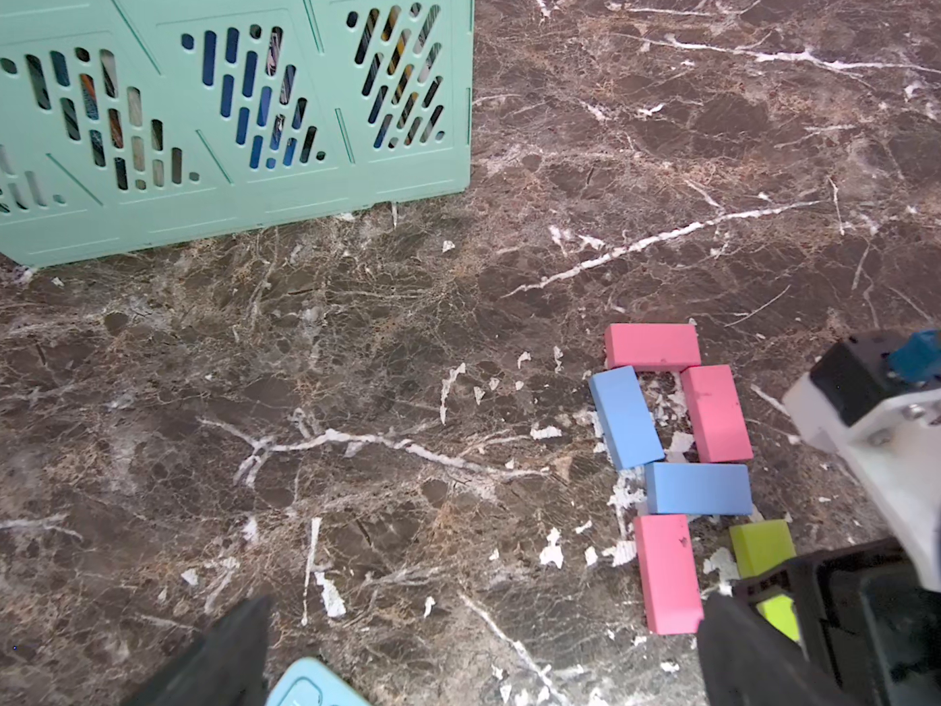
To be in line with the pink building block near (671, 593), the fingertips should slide 10.8 centimeters right.
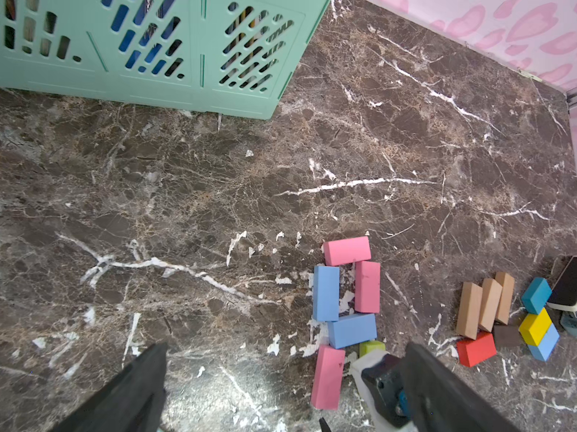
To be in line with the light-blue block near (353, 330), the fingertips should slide 8.2 centimeters right.
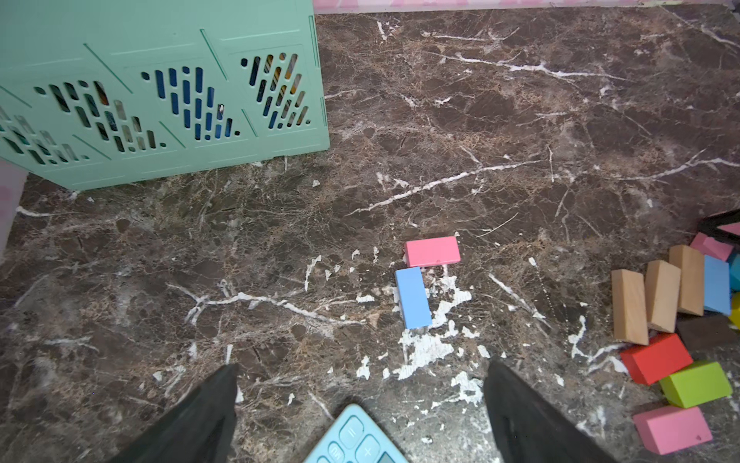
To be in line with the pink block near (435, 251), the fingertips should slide 8.6 centimeters right.
